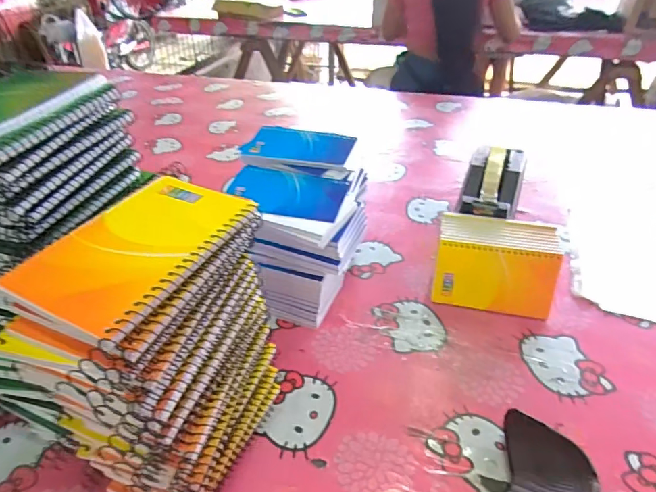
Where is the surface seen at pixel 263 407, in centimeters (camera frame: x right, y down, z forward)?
(-5.8, 14.6, 40.4)

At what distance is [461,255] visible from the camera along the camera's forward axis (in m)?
0.52

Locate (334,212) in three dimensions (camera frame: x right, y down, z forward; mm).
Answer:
(6, -34, 452)

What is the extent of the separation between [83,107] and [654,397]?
1.834 ft

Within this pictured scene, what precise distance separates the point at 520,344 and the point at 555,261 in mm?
98

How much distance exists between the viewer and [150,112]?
41.80 inches

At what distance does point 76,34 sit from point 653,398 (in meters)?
2.15

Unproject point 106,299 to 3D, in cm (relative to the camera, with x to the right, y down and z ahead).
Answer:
(-11.4, 2.8, 22.8)

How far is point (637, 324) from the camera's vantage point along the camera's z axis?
1.700 feet

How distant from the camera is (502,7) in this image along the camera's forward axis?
1.64 m

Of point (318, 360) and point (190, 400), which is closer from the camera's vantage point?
point (190, 400)

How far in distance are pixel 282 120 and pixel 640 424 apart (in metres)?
0.86

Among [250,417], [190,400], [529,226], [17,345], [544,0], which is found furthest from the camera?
[544,0]

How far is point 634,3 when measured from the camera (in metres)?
1.77

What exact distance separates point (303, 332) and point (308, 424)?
11.5 cm

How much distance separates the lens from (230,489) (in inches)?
14.42

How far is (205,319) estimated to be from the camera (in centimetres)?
27.7

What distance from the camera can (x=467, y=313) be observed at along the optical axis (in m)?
0.53

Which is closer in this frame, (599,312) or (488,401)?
(488,401)

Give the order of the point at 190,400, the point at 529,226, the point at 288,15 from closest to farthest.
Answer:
1. the point at 190,400
2. the point at 529,226
3. the point at 288,15

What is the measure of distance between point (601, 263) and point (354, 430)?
0.41 m

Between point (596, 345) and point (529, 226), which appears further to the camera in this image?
point (529, 226)

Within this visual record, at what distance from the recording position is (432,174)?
32.34 inches
